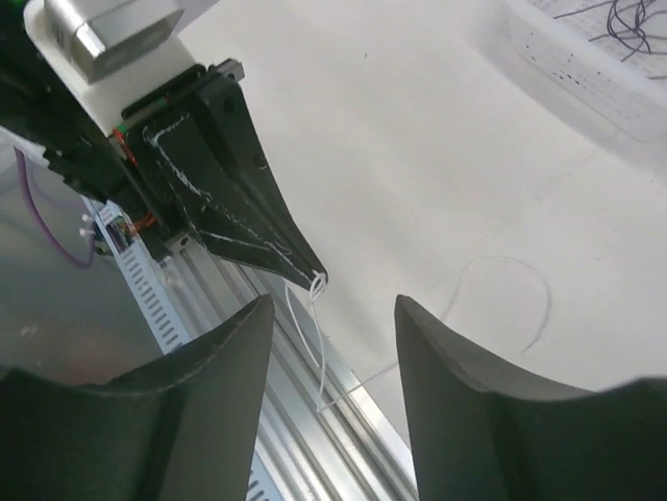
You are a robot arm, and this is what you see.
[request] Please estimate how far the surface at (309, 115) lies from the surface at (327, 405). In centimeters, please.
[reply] 36 cm
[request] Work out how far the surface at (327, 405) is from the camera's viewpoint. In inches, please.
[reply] 16 in
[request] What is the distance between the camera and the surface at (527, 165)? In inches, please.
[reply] 17 in
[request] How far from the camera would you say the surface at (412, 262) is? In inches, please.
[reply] 17 in
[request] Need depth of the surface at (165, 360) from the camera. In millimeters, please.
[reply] 85 mm
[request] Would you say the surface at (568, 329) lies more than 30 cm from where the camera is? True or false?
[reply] true
